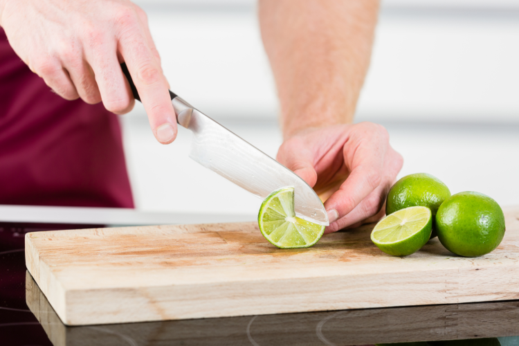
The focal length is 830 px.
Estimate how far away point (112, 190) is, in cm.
89.9
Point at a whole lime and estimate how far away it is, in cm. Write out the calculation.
Pixel: (470, 224)
Edge pixels: (436, 219), (504, 230)
Size in the image = sqrt((504 - 436)**2 + (230 - 219)**2) = 69 px
Physical size ~ 5.2 cm
Distance = focal length * physical size / size in the image = 830 * 5.2 / 69 = 62.6 cm
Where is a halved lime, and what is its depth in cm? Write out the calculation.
Pixel: (286, 222)
Edge pixels: (263, 201), (311, 246)
Size in the image = sqrt((311 - 263)**2 + (246 - 201)**2) = 66 px
Physical size ~ 5.2 cm
Distance = focal length * physical size / size in the image = 830 * 5.2 / 66 = 65.4 cm
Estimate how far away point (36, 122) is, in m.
0.865
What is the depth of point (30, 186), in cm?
86.5
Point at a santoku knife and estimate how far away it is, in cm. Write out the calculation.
Pixel: (239, 158)
Edge pixels: (121, 67), (326, 219)
Size in the image = sqrt((326 - 121)**2 + (219 - 67)**2) = 255 px
Physical size ~ 20.6 cm
Distance = focal length * physical size / size in the image = 830 * 20.6 / 255 = 67.1 cm
